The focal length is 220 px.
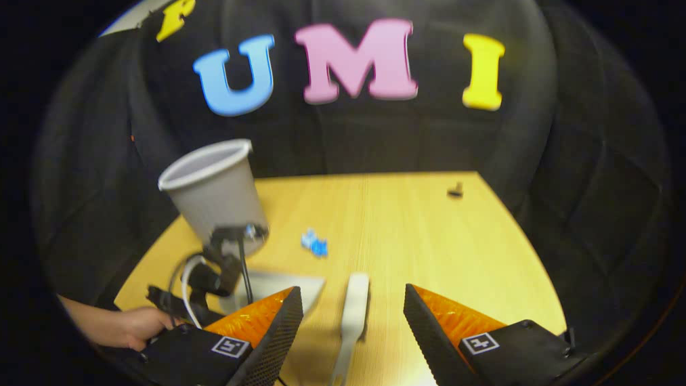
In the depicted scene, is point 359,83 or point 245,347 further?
point 359,83

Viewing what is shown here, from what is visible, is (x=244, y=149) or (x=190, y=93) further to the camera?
(x=190, y=93)

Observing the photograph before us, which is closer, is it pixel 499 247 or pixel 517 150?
pixel 499 247

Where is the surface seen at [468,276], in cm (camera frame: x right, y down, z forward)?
(24.4, 18.2, 34.0)

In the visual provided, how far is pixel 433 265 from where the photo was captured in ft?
1.271

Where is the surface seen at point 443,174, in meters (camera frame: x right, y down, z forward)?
(0.362, -0.079, 0.723)

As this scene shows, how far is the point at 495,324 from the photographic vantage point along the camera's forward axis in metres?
0.068

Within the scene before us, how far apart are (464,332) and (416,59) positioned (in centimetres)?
66.9

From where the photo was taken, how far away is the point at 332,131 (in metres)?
0.665

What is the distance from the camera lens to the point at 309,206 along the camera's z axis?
62.5 centimetres

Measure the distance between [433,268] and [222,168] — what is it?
17.99 inches

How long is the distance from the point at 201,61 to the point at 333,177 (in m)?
0.714

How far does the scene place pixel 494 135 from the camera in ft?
1.944

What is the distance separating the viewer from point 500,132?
58.0 cm

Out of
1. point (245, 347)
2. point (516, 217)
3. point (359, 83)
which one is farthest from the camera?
point (516, 217)

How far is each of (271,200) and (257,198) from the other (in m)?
0.206

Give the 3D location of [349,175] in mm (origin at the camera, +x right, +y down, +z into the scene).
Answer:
(22, -73, 771)

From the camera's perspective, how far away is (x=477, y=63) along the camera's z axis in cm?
44.4

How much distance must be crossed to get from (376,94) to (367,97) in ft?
0.097

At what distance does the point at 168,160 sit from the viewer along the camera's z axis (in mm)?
736

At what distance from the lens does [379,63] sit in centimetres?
50.6

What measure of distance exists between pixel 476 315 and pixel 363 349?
266 mm

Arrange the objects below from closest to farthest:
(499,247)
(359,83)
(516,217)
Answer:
1. (499,247)
2. (359,83)
3. (516,217)
